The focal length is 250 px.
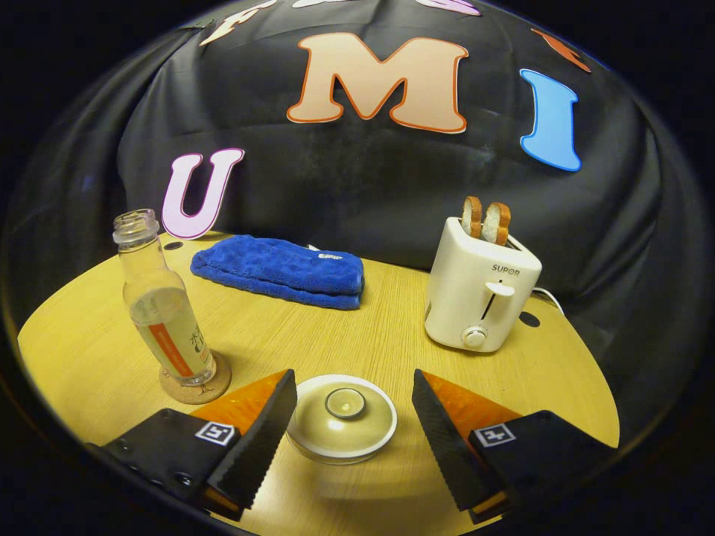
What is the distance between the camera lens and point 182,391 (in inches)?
6.92

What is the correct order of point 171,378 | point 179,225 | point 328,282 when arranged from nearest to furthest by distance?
point 171,378
point 328,282
point 179,225

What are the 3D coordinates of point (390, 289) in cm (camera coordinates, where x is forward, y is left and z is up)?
(45.9, -6.5, -4.8)

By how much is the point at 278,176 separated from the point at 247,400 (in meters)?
0.56

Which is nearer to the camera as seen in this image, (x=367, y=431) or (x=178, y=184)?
(x=367, y=431)

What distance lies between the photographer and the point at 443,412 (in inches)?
3.46

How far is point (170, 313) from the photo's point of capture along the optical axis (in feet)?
0.50

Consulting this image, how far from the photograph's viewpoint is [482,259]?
9.68 inches

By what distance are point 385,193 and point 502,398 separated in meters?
0.48

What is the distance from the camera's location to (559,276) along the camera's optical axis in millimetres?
423

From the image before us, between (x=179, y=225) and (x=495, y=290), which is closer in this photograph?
(x=495, y=290)

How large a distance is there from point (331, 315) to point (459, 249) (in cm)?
21.9

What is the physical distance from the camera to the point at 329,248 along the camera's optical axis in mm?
602

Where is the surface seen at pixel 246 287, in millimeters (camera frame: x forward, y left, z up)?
(389, 196, -38)

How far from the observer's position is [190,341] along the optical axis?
174 millimetres

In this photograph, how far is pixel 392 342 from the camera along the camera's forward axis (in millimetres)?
317

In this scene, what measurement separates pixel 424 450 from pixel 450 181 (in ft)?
1.70
